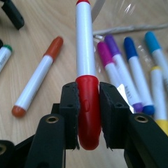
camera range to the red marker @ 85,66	122 mm
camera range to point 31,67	208 mm
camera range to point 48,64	204 mm
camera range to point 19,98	169 mm
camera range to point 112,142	81 mm
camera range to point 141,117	74 mm
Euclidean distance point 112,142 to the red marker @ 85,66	62 mm
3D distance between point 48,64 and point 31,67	27 mm
